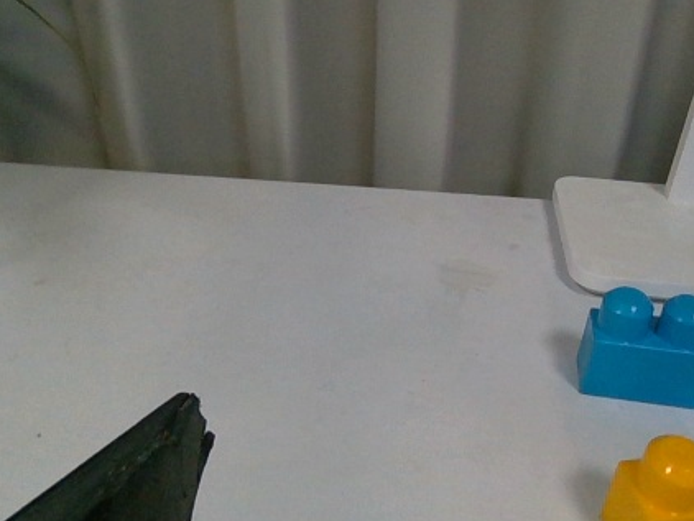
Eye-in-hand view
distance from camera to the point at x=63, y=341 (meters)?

Roughly 0.405 meters.

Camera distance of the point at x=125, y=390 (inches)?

14.5 inches or so.

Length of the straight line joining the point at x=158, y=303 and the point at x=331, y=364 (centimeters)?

Close to 13.0 centimeters.

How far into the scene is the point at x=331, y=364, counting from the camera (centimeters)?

Looks like 38.4 centimeters.

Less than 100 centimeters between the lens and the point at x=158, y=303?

yes

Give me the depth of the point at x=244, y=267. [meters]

0.478 meters.

